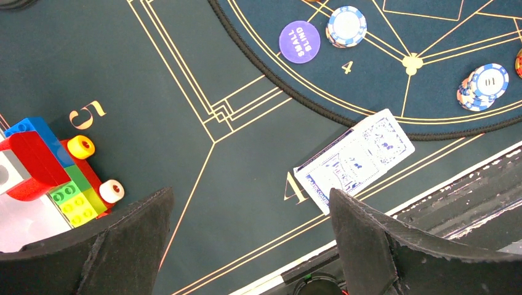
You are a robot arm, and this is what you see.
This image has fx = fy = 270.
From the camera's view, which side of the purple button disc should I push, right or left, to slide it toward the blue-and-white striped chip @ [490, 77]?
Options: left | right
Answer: left
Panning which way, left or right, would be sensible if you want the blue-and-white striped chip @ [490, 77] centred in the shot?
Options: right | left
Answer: right
